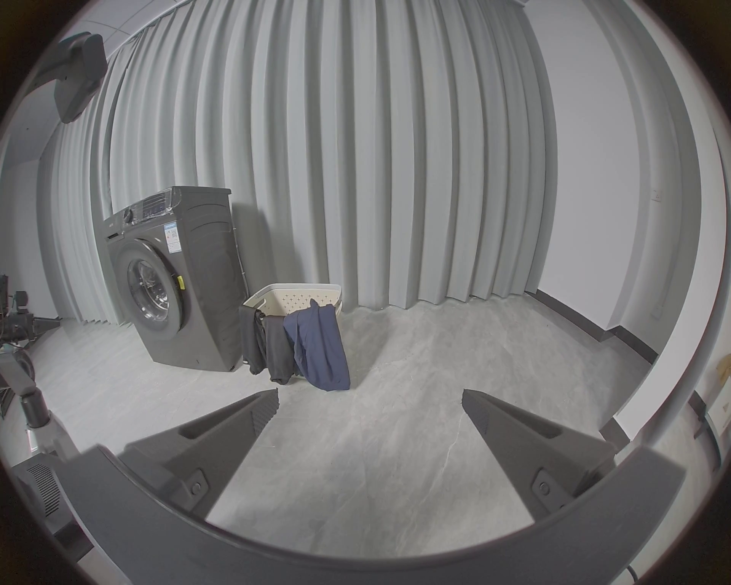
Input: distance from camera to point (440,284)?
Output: 1284 mm.
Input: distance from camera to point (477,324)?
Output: 1148 mm.
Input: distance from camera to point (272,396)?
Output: 98 mm.
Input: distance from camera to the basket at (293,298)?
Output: 913 mm.
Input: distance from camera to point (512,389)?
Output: 673 mm.
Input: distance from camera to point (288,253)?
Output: 1148 mm.
